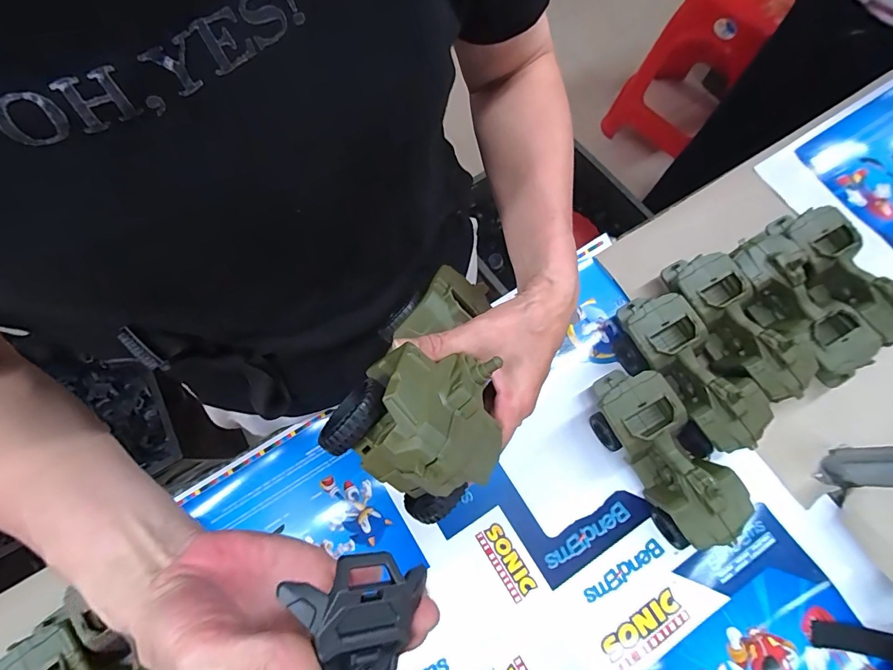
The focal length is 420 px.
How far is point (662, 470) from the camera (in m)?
0.410
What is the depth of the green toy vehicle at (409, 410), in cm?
27.2
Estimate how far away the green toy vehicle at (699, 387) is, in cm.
47.5
